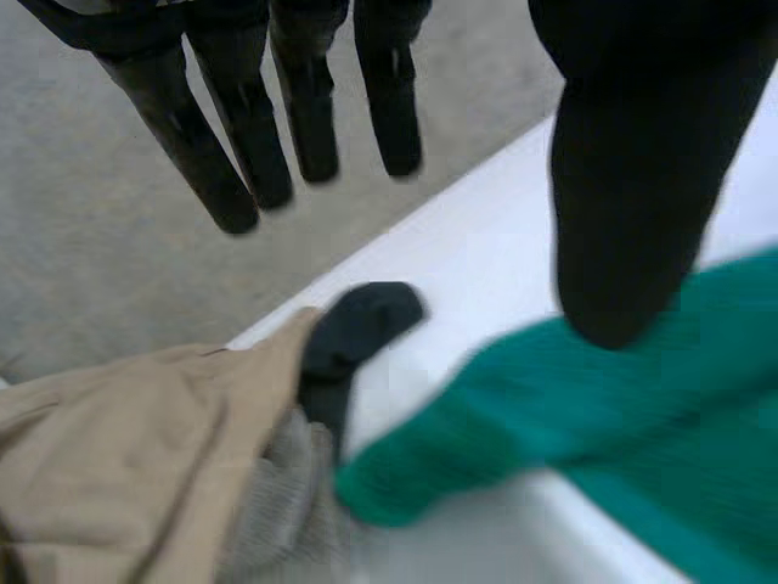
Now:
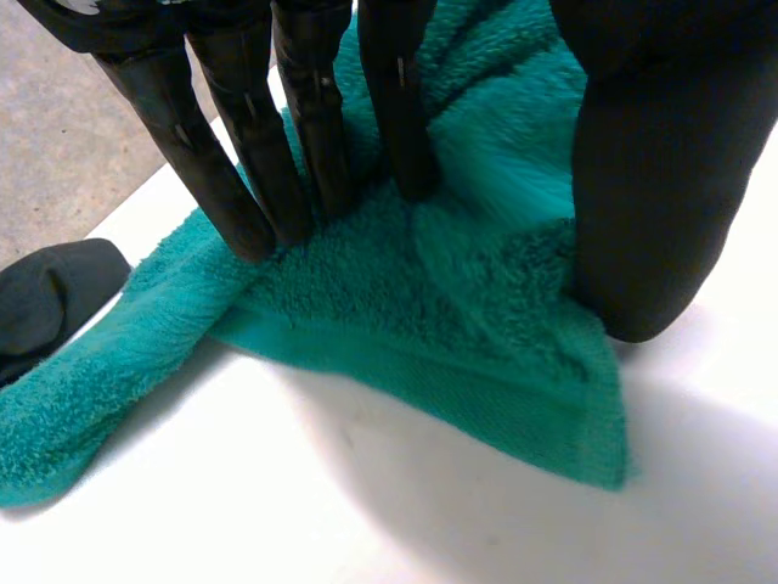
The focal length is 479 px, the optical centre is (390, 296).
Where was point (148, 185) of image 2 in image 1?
[405, 225]
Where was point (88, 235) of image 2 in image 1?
[350, 256]
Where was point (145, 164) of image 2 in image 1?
[403, 206]
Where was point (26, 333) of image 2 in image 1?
[356, 347]
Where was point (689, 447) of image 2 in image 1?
out of view
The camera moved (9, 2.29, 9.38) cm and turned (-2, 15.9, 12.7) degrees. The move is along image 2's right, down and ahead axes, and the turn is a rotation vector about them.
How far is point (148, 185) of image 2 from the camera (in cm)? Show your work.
In image 1: (405, 225)
Lens distortion: small
Without the rotation = (405, 225) rotated by (2, -15.9, -12.7) degrees = (252, 219)
Shift in x = 252 - 148 = 104 px
Pixels from centre = 252 - 390 = -138 px
Depth = (focal length * move right - pixels from centre * move ahead) / shift = (479 * 9 - (-138) * 9.38) / 104 = (4311 - (-1294.44)) / 104 = 5605.44 / 104 = 53.9 cm
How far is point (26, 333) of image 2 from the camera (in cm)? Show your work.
In image 1: (356, 347)
Lens distortion: small
Without the rotation = (356, 347) rotated by (2, -15.9, -12.7) degrees = (229, 354)
Shift in x = 229 - 26 = 203 px
Pixels from centre = 229 - 390 = -161 px
Depth = (focal length * move right - pixels from centre * move ahead) / shift = (479 * 9 - (-161) * 9.38) / 203 = (4311 - (-1510.18)) / 203 = 5821.18 / 203 = 28.7 cm
